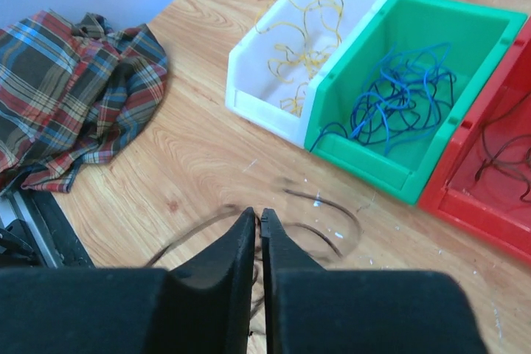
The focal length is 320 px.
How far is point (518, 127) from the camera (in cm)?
29.7
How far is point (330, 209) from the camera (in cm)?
32.2
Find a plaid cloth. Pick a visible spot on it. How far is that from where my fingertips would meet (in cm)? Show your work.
Where the fingertips would meet: pixel (260, 217), depth: about 14.9 cm
Plaid cloth: pixel (63, 80), depth: about 40.8 cm
Ahead = object depth - fingertip depth = 40.8 - 14.9 = 25.9 cm
Right of the fingertips: about -26.6 cm
Down from the fingertips: about -14.2 cm
Distance = sqrt(ahead^2 + right^2 + down^2) = sqrt(25.9^2 + (-26.6)^2 + (-14.2)^2) = 39.7 cm
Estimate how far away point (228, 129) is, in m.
0.41
